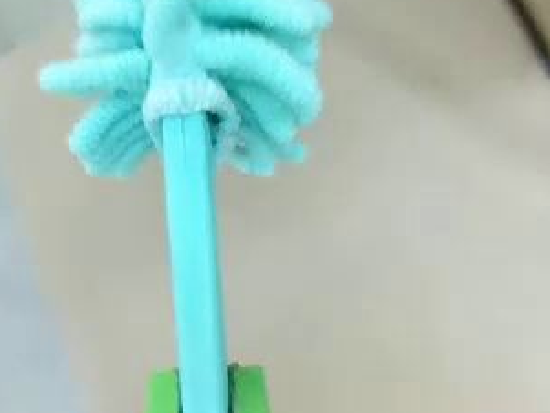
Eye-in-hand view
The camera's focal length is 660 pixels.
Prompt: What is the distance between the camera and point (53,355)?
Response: About 1.424 m.

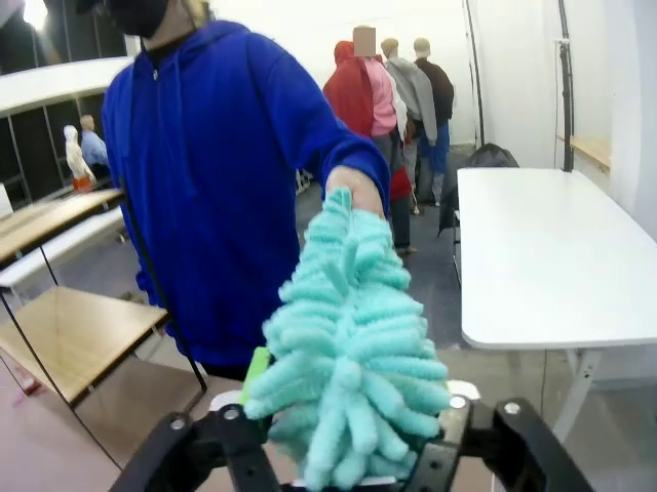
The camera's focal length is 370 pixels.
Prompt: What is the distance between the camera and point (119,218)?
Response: About 1.861 m.

